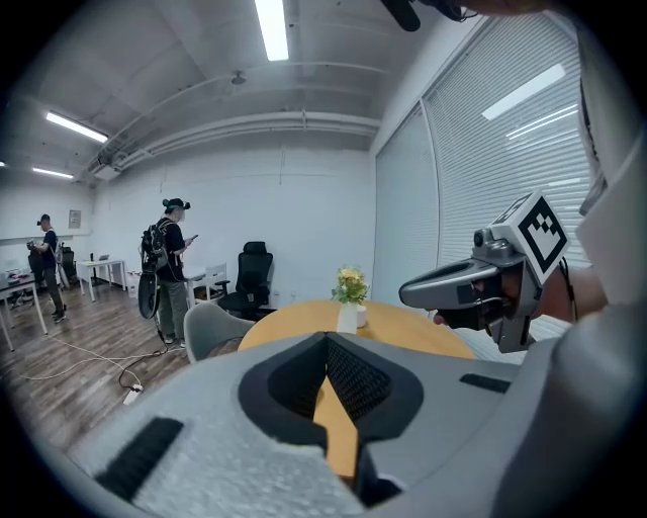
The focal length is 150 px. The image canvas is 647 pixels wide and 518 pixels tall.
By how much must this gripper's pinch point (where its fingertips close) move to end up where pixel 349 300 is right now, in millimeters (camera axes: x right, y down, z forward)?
(80, 93, 391)

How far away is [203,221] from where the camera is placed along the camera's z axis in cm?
206.3

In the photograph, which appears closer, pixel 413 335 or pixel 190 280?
pixel 413 335

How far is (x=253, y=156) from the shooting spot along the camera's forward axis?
80.51 inches

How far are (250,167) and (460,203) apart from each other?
103.47 inches

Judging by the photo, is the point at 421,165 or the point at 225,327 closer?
the point at 225,327

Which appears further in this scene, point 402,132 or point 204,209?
point 204,209

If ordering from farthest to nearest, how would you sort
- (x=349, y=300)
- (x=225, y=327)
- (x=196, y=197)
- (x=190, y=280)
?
1. (x=196, y=197)
2. (x=190, y=280)
3. (x=225, y=327)
4. (x=349, y=300)

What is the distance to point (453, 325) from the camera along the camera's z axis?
0.151 metres

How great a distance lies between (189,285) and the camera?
1.360 metres

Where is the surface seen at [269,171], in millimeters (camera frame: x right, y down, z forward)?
(-824, -1324, 2076)

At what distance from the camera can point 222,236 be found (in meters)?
2.109

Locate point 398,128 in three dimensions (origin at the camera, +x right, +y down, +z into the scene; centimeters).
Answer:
(78.0, -133.6, 119.8)

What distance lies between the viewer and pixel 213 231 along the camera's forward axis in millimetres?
2090

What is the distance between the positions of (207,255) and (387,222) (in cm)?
266.6

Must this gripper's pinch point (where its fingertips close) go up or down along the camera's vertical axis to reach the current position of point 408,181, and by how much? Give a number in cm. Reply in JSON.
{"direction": "up", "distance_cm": 74.3}

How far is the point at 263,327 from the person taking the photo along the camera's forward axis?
25.94 inches

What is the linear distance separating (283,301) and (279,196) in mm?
1593

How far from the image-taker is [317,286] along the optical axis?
2.225 meters

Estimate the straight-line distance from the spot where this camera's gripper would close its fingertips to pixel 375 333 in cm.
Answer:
65.8

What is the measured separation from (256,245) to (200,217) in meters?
1.171

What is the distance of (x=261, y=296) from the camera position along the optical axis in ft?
5.769

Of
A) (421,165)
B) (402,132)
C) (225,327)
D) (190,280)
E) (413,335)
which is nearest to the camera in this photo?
(413,335)

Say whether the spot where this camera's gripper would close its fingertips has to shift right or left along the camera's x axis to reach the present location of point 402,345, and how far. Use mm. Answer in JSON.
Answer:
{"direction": "right", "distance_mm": 322}

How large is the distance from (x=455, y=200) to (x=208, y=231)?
295.8 centimetres

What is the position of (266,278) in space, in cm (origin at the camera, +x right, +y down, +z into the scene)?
(-77.3, 28.3, 198.4)

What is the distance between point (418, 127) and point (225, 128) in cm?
234.3
